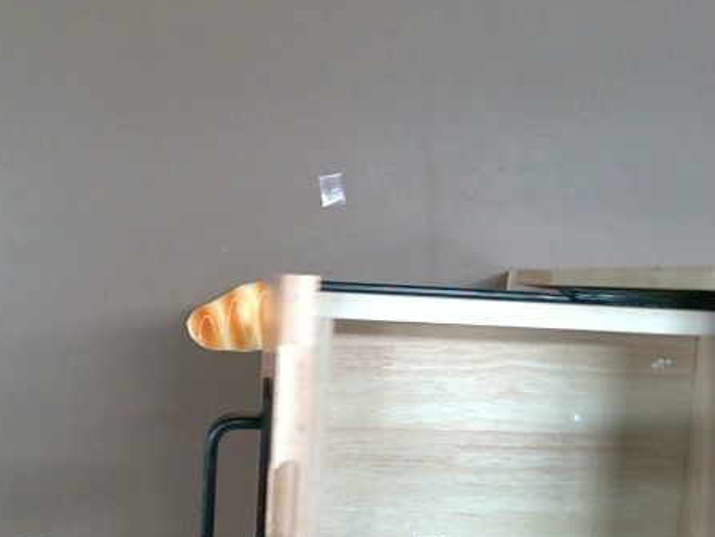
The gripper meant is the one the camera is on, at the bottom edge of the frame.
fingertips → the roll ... 399 millimeters.
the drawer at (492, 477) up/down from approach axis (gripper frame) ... 86 millimeters down.
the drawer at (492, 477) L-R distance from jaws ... 157 millimeters right.
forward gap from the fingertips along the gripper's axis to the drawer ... 228 millimeters.
